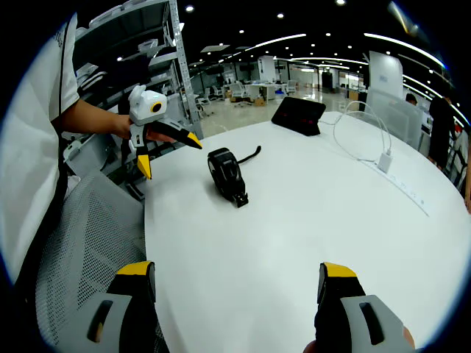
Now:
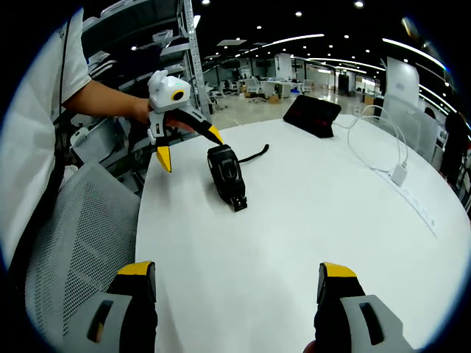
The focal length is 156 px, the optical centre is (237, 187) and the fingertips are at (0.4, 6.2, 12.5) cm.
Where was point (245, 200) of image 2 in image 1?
[246, 196]
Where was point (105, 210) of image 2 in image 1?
[112, 217]
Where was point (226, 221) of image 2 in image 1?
[228, 218]
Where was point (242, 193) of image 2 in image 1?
[243, 190]
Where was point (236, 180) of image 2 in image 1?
[237, 179]
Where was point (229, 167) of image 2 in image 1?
[230, 167]
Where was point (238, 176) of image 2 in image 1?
[238, 175]
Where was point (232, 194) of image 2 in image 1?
[234, 192]
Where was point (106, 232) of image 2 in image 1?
[114, 238]
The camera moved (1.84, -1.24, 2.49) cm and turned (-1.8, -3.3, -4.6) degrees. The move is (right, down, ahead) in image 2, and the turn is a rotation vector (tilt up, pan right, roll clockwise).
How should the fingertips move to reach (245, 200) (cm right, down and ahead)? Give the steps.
In image 1: (246, 196)
Lens distortion: small
Corrected for the turn = (246, 196) rotated by (1.8, 3.3, 4.6) degrees = (254, 192)
Disparity in x = 254 - 245 = 9 px, too small to triangulate
Depth: about 25.9 cm
Right of the camera = (x - centre x) * depth / focal length = (245 - 237) * 25.9 / 156 = 1.3 cm
Down from the camera = (y - centre y) * depth / focal length = (200 - 187) * 25.9 / 156 = 2.2 cm
From the fingertips = (right, down, depth) - fingertips = (1.3, 2.2, 25.9) - (0.4, 6.2, 12.5) = (0.9, -4.0, 13.4) cm
Would closing now pinch that exact spot? no
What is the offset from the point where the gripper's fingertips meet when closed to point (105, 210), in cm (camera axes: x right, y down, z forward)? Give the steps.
In image 1: (112, 217)
Lens distortion: too large to triangulate
Depth: about 20.9 cm
Right of the camera: about -24.1 cm
Down from the camera: about 4.2 cm
From the fingertips = (right, down, depth) - fingertips = (-24.1, 4.2, 20.9) - (0.4, 6.2, 12.5) = (-24.5, -2.0, 8.4) cm
Would closing now pinch that exact spot? no
